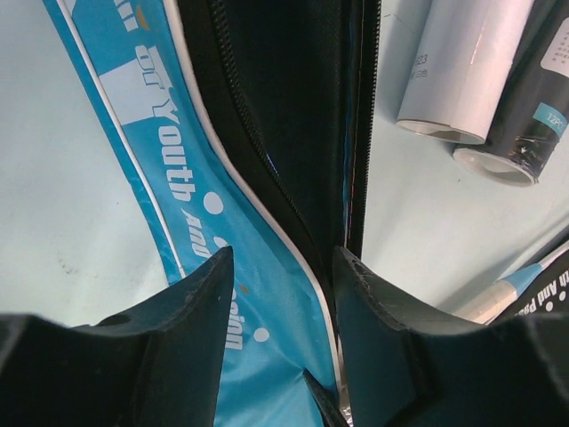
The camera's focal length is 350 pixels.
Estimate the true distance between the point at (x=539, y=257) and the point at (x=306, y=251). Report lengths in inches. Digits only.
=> 15.6
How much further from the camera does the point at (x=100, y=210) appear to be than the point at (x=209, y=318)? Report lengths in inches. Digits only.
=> 4.9
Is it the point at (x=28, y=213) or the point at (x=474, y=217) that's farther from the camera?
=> point at (x=474, y=217)
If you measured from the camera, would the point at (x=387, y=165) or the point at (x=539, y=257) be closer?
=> point at (x=387, y=165)
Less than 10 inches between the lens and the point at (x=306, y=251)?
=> yes
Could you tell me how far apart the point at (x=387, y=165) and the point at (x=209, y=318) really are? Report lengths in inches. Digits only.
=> 9.4
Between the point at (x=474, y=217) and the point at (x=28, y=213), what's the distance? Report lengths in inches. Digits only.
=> 15.0
